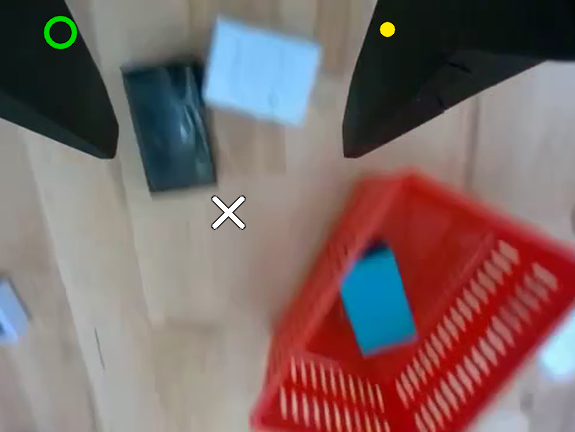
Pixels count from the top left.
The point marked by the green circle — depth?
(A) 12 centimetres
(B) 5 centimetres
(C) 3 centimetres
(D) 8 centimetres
(D)
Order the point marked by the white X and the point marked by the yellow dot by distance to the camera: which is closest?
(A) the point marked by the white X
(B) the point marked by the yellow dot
(B)
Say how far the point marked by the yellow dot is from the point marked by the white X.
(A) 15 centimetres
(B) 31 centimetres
(A)
